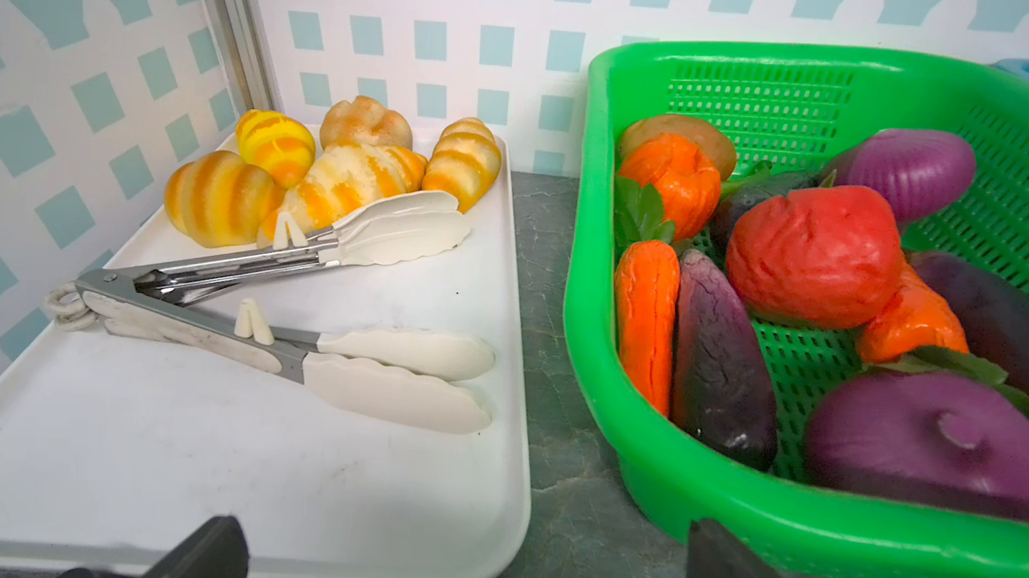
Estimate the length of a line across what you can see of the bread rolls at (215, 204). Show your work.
Real size ≈ 6.4 cm
Edge pixels: (193, 239), (245, 161)
Apparent size = √((245 - 193)² + (239 - 161)²) = 94 px
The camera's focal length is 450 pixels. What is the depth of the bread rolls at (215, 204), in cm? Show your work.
Distance from the camera = focal length × real size / apparent size = 450 × 6.4 / 94 = 30.6 cm
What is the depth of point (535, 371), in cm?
25.2
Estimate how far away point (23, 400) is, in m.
0.229
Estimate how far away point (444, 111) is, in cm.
44.1
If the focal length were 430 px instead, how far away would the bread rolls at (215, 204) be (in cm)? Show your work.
Distance from the camera = focal length × real size / apparent size = 430 × 6.4 / 94 = 29.3 cm
